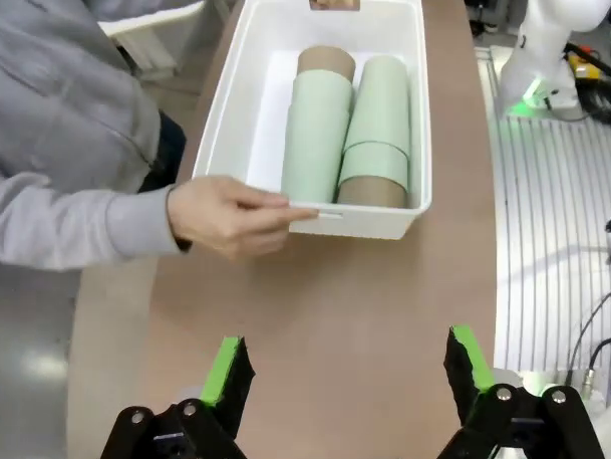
depth of the basket @ (234, 104)
Roughly is fine.
468 mm, roughly.
Compute the depth of the surface at (234, 362) in camera coordinates. Roughly is fine.
119 mm, roughly.
Check which of the surface at (359, 443) and the surface at (115, 91) is farther from the camera.
That would be the surface at (115, 91).
Guess how far the surface at (291, 382) is from the lens. Roughly is fine.
About 544 mm from the camera.
